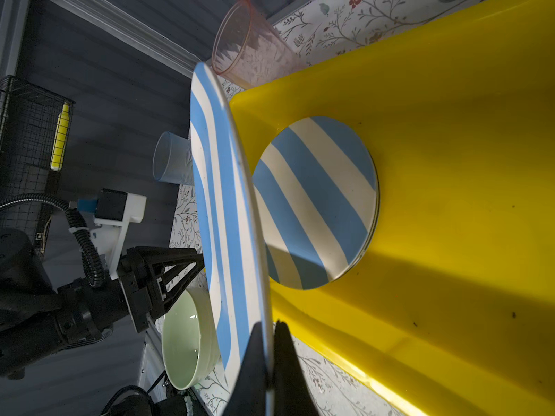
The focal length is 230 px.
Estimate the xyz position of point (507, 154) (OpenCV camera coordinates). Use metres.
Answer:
(0.190, -0.041, 0.196)

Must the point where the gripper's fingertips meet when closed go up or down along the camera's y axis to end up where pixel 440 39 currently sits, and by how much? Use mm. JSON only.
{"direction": "up", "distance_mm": 153}

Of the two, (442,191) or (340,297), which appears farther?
(340,297)

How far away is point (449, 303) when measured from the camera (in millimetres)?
211

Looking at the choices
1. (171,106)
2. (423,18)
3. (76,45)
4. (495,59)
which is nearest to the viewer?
(495,59)

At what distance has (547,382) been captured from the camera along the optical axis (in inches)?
6.64

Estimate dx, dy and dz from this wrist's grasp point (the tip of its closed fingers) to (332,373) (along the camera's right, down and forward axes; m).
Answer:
(0.068, 0.137, 0.190)

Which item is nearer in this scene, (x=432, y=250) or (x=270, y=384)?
(x=270, y=384)

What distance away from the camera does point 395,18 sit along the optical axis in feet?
0.920

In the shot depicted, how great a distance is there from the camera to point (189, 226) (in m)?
0.593

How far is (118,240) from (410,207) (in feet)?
1.040

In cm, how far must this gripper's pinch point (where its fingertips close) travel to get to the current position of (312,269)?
18.1

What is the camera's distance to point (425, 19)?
256 millimetres

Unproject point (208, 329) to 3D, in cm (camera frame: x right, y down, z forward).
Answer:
(-11.5, 18.8, 38.7)

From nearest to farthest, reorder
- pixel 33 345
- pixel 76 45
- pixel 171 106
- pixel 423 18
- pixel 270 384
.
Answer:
pixel 270 384 → pixel 33 345 → pixel 423 18 → pixel 76 45 → pixel 171 106

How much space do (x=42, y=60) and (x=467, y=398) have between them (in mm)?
835

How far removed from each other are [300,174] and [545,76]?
0.698 ft

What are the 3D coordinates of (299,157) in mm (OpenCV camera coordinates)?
(27, -62, 305)

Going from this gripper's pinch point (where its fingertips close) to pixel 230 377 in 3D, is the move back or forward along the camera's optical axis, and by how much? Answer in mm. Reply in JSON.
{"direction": "forward", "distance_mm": 44}

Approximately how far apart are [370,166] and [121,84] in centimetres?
66.7

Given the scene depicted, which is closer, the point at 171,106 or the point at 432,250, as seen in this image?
the point at 432,250

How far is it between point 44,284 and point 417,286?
35.0cm

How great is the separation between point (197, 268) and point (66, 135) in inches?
14.36

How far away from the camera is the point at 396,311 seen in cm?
24.0

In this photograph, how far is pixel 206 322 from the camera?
390 millimetres

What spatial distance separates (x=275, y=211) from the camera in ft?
1.065

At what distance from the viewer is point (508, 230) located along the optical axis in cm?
19.1
